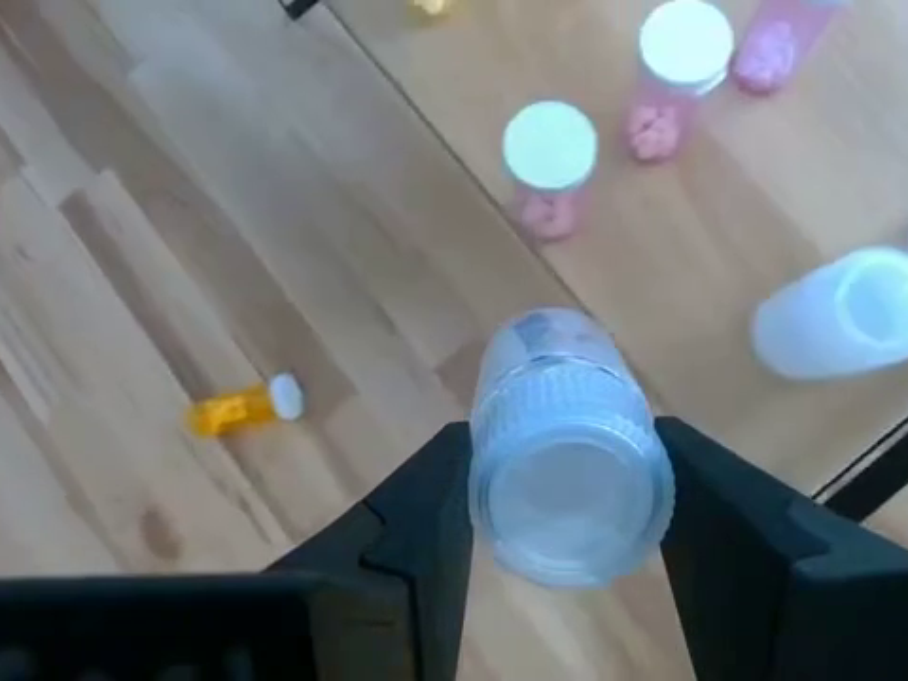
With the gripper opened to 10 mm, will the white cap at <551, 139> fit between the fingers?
no
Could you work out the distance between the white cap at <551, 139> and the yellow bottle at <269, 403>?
~270 mm
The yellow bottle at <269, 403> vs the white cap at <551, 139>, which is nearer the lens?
the white cap
